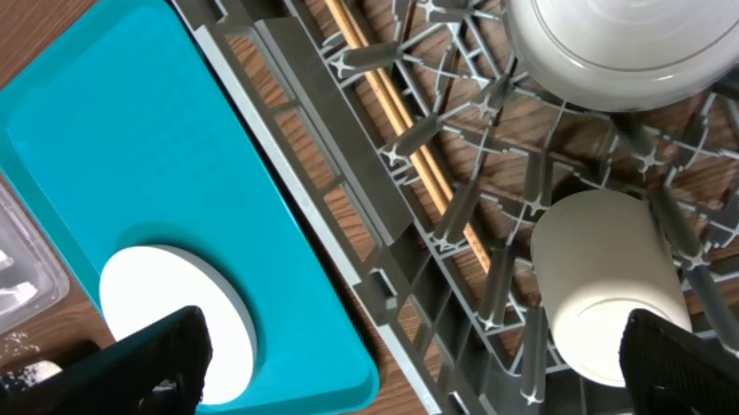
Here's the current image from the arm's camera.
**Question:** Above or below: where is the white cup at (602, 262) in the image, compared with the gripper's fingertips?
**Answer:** The white cup at (602, 262) appears above the gripper's fingertips in the image.

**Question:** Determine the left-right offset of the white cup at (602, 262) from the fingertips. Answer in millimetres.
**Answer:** Around 83 millimetres right.

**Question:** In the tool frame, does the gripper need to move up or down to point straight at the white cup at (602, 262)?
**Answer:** Move down.

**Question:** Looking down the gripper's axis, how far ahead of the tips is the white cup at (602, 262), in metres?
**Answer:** 0.086 metres.

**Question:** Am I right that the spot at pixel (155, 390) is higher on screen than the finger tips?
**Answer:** No.

